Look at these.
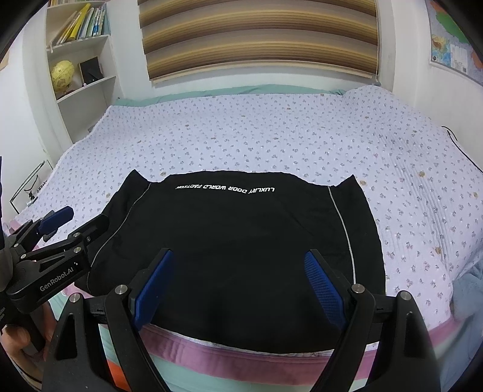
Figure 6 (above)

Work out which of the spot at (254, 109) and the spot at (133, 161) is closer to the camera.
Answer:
Should be the spot at (133, 161).
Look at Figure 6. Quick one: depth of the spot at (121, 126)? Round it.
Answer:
It's roughly 77 cm from the lens.
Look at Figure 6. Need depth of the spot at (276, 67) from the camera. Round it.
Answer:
The camera is 77 cm from the spot at (276, 67).
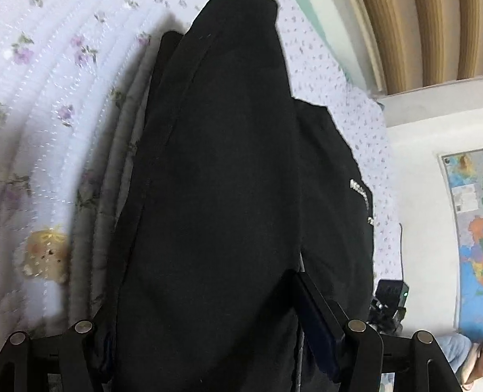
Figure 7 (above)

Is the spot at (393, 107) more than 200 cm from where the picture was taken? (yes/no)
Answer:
no
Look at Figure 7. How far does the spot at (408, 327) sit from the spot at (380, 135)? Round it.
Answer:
Around 85 cm, point to point.
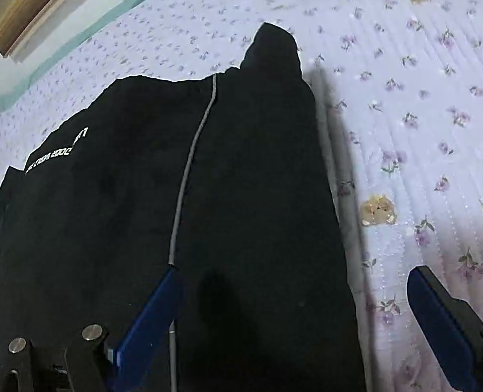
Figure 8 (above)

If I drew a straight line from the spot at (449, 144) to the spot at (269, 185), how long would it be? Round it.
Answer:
About 13 cm apart.
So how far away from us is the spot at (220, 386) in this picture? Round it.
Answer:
Roughly 12 cm from the viewpoint.
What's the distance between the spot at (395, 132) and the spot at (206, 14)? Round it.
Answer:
That's roughly 40 cm.
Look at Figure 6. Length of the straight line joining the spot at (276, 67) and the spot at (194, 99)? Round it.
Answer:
47 cm or so.
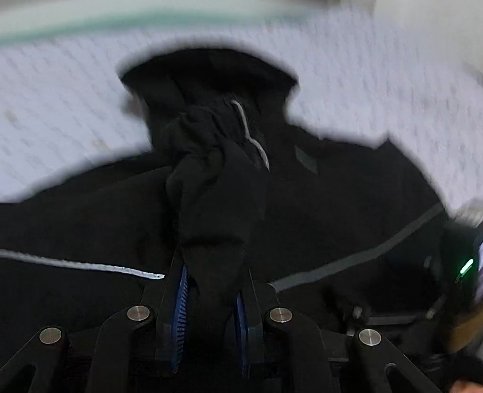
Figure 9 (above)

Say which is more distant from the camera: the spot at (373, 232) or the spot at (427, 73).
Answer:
The more distant is the spot at (427, 73).
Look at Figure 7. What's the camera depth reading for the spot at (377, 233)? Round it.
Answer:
Close to 70 cm.
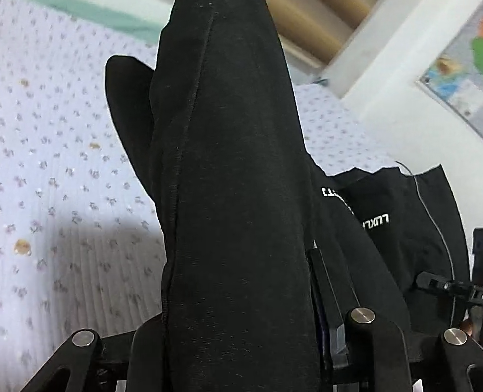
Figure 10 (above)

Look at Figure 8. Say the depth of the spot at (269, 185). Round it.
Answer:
Depth: 17 cm.
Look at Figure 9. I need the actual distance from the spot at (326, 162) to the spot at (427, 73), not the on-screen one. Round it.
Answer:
49 cm or so.
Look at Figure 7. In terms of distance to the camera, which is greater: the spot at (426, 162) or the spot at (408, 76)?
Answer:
The spot at (426, 162) sits farther back.
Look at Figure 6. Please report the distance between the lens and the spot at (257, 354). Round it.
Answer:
Approximately 19 cm.
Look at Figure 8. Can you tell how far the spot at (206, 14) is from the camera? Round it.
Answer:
Estimated at 45 cm.
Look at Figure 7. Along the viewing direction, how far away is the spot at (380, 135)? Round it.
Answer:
Somewhere near 79 cm.
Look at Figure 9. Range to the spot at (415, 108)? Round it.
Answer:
Roughly 53 cm.
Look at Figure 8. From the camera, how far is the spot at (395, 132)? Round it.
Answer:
Estimated at 20 cm.
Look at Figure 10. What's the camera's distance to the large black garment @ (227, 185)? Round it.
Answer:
That's 9 cm.
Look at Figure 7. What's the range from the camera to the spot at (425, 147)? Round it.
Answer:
Close to 89 cm.
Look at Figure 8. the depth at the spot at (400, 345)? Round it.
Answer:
I'd say 14 cm.
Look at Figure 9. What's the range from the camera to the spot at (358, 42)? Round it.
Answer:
Its depth is about 64 cm.
